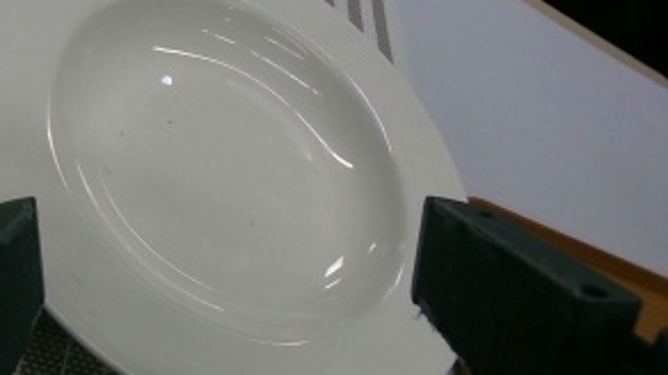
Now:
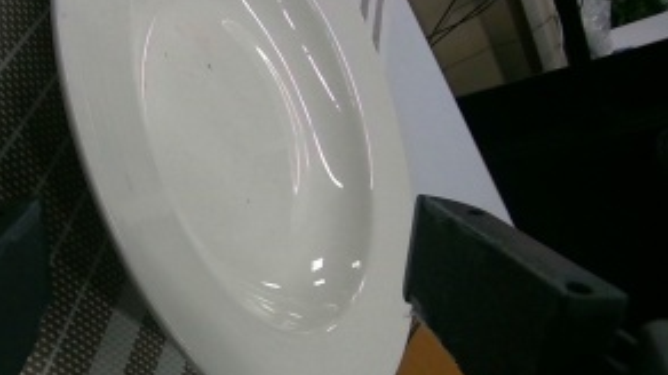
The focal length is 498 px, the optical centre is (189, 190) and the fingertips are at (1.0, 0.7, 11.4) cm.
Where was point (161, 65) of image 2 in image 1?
[118, 144]
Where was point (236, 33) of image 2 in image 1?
[189, 79]
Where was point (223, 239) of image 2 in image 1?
[231, 271]
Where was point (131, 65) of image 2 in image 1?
[61, 180]
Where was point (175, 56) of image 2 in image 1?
[131, 130]
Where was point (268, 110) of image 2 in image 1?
[249, 128]
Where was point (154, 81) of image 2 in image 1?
[115, 160]
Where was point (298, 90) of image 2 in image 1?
[275, 92]
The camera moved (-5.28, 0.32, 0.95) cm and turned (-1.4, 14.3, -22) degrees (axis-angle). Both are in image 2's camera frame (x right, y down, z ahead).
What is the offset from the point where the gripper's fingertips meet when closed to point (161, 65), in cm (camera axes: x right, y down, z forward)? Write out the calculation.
Same point in image 1: (118, 144)
Lens distortion: small
With the camera's turn undone = (118, 144) rotated by (1.4, -14.3, 22) degrees = (14, 79)
Shift in x = 14 - 161 = -147 px
Pixels from centre = 14 - 189 = -175 px
Depth = (focal length * move right - pixels from centre * move ahead) / shift = (498 * (-5.28) - (-175) * 0.95) / (-147) = (-2629.44 - (-166.25)) / (-147) = -2463.19 / (-147) = 16.8 cm
Right of the camera = (x - centre x) * depth / focal length = (161 - 189) * 16.8 / 498 = -0.9 cm
Down from the camera = (y - centre y) * depth / focal length = (65 - 190) * 16.8 / 498 = -4.2 cm
From the fingertips = (right, down, depth) - fingertips = (-0.9, -4.2, 16.8) - (1.0, 0.7, 11.4) = (-1.9, -4.9, 5.4) cm
Between the fingers? no
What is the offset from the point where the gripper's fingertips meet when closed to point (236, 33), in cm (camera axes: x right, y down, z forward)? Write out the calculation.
Same point in image 1: (189, 79)
Lens distortion: small
With the camera's turn undone = (189, 79) rotated by (1.4, -14.3, 22) degrees = (111, 48)
Shift in x = 111 - 236 = -125 px
Pixels from centre = 111 - 189 = -78 px
Depth = (focal length * move right - pixels from centre * move ahead) / shift = (498 * (-5.28) - (-78) * 0.95) / (-125) = (-2629.44 - (-74.1)) / (-125) = -2555.34 / (-125) = 20.4 cm
Right of the camera = (x - centre x) * depth / focal length = (236 - 189) * 20.4 / 498 = 1.9 cm
Down from the camera = (y - centre y) * depth / focal length = (33 - 190) * 20.4 / 498 = -6.4 cm
From the fingertips = (right, down, depth) - fingertips = (1.9, -6.4, 20.4) - (1.0, 0.7, 11.4) = (0.9, -7.1, 9.0) cm
Between the fingers? no
